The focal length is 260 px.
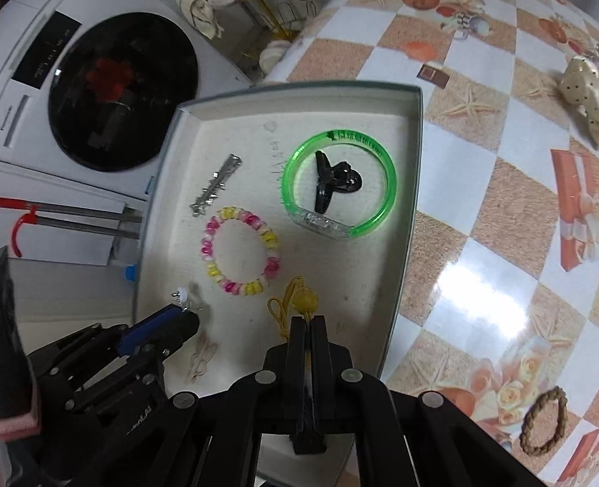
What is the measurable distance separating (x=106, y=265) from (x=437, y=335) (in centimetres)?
98.8

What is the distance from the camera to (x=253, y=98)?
0.189 m

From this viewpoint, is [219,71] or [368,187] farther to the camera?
[219,71]

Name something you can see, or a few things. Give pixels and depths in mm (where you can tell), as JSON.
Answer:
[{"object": "tray", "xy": [410, 224], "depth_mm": 137}, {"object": "cream scrunchie", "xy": [594, 99]}, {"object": "braided brown bracelet", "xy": [545, 420]}, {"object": "yellow cord bracelet", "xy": [295, 305]}, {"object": "checkered table", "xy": [504, 189], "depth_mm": 138}]

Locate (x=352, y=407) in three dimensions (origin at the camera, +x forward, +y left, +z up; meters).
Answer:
(0.066, -0.016, -0.049)

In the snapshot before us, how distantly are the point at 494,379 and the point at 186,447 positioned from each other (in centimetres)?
18.4

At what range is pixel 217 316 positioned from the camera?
201mm

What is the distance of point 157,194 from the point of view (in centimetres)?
21.4

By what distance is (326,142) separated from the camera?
0.576 ft

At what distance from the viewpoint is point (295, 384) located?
0.247 feet

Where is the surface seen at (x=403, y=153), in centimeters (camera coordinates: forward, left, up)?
(16.4, -7.1, 6.2)

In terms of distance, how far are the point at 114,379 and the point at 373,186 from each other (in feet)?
0.639

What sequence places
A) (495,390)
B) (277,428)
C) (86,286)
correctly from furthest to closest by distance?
1. (86,286)
2. (495,390)
3. (277,428)

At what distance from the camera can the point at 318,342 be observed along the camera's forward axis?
9.9 centimetres

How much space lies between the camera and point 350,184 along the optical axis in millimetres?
167

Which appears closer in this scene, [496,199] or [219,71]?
[496,199]

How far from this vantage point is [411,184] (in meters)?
0.158

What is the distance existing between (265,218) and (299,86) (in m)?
0.103
